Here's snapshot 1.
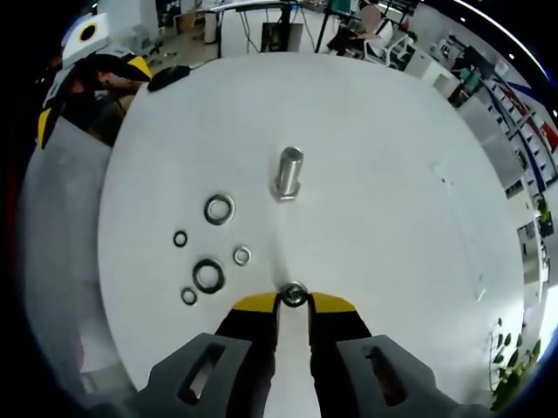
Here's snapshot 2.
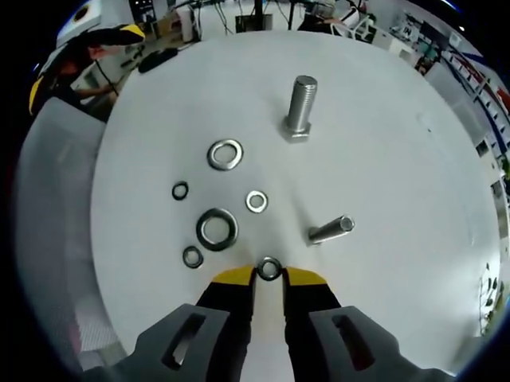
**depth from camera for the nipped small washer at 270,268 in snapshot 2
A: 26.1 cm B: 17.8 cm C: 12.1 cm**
C

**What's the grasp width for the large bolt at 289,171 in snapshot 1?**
2.0 cm

